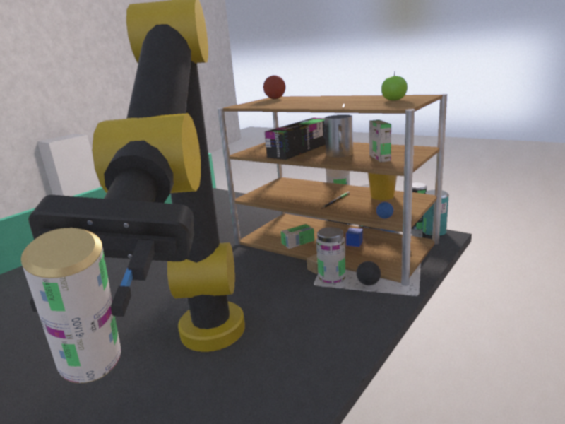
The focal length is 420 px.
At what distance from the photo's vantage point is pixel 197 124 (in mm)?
726

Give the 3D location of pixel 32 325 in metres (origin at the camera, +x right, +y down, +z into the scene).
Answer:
(-0.563, 0.256, 0.948)

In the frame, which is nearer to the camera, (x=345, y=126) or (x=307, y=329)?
(x=307, y=329)

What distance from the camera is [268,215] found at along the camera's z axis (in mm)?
1460

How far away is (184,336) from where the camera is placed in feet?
2.683

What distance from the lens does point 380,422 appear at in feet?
4.698

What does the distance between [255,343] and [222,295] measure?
0.392 feet

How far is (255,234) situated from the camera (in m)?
1.296

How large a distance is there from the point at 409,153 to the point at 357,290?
334 millimetres

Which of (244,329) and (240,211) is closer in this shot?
(244,329)

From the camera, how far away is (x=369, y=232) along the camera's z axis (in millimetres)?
1243

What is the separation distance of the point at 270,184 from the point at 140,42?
70.9 centimetres

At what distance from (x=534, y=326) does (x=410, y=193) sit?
1356 mm

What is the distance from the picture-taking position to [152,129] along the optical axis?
513 mm

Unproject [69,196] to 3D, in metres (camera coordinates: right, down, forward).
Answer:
(-0.213, -0.015, 0.421)

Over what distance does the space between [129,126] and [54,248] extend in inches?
9.99

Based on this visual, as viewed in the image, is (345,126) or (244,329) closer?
(244,329)

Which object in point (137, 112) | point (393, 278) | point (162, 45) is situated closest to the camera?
point (137, 112)

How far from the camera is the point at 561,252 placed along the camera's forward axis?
7.881ft

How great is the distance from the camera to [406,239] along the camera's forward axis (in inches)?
36.62

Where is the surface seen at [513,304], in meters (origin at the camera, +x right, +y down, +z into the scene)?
(1.086, 0.438, 1.982)

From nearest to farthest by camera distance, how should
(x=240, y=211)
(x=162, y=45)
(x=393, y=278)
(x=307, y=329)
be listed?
1. (x=162, y=45)
2. (x=307, y=329)
3. (x=393, y=278)
4. (x=240, y=211)

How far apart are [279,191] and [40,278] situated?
3.214ft
